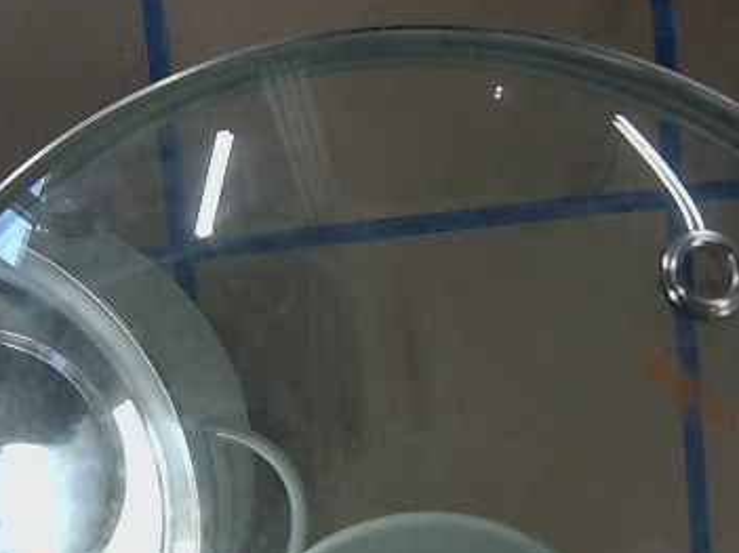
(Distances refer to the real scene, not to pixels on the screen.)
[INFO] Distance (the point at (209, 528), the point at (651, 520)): 233 millimetres
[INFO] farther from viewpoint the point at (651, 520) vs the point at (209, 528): the point at (651, 520)
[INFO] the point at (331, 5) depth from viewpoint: 474 millimetres
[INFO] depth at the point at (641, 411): 439 millimetres
